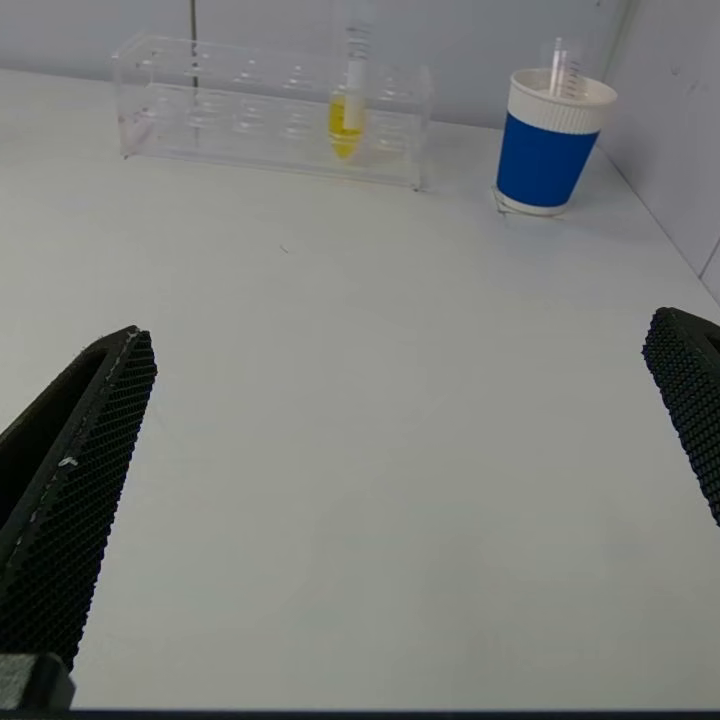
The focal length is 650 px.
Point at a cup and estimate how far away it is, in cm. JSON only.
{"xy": [555, 123], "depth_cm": 45.6}
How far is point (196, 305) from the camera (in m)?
0.363
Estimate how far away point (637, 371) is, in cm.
36.5
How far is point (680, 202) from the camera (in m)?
0.498
